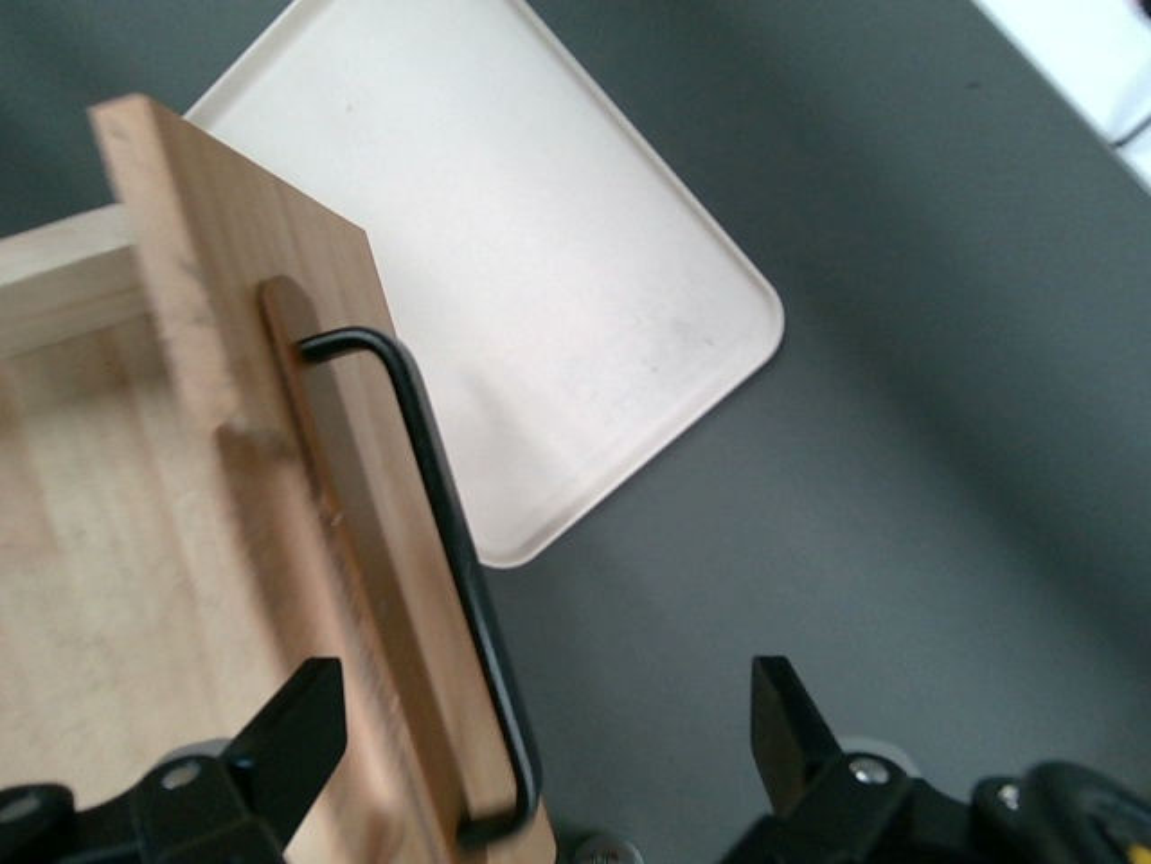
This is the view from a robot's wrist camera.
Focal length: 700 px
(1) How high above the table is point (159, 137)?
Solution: 293 millimetres
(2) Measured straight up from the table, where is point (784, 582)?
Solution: 0 millimetres
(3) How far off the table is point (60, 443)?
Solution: 222 millimetres
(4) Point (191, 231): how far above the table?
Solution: 294 millimetres
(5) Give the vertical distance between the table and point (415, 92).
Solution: 0 millimetres
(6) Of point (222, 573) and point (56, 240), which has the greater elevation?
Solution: Point (56, 240)
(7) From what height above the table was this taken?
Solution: 470 millimetres
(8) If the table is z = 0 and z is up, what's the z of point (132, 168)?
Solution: 296 millimetres
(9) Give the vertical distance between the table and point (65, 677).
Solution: 228 millimetres
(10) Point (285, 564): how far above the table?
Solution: 292 millimetres
